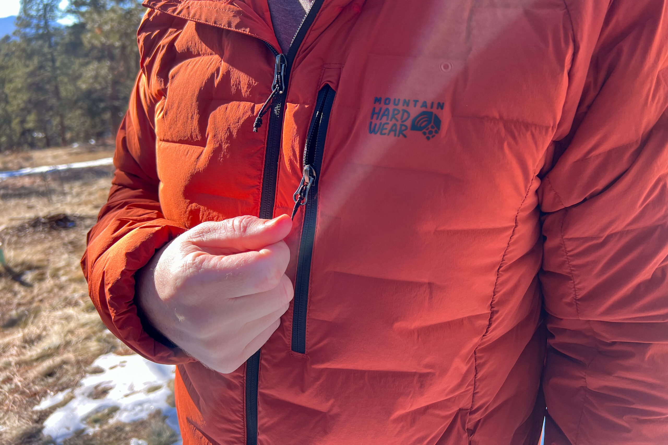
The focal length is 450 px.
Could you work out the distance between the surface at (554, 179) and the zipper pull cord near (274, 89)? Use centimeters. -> 19 centimeters
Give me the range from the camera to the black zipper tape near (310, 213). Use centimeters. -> 30 centimeters
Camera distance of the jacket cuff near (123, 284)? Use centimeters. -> 32 centimeters
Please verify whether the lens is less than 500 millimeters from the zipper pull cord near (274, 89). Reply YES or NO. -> YES
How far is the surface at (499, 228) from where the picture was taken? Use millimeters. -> 295 millimeters
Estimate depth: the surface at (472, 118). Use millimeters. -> 273 millimeters
